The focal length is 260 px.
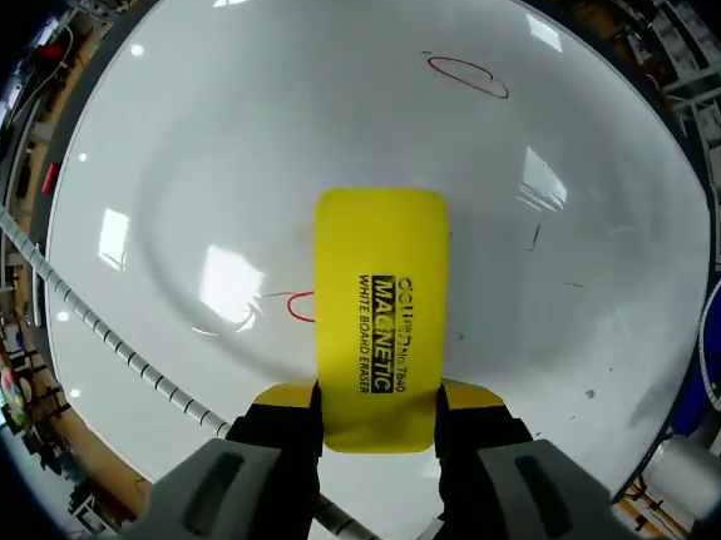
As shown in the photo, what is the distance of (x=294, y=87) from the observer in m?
0.125

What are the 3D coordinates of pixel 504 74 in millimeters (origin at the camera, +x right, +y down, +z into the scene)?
(93, -131, 121)

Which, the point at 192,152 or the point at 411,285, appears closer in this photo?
the point at 411,285

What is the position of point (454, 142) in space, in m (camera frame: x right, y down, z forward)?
(0.050, -0.070, 0.125)

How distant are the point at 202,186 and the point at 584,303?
0.252 meters

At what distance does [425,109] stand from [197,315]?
175 millimetres

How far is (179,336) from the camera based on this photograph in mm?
133

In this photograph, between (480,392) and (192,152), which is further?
(192,152)

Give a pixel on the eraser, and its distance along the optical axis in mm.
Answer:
[381,318], 85 mm

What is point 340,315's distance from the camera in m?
0.086

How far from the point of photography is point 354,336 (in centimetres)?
8.6

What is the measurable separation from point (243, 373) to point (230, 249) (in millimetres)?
70

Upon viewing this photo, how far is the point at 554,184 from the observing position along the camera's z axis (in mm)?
125

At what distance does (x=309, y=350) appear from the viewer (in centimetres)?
13.2

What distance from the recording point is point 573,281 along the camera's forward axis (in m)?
0.128

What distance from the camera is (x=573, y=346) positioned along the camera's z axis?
13.0 centimetres

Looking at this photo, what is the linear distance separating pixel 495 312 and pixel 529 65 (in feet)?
0.592
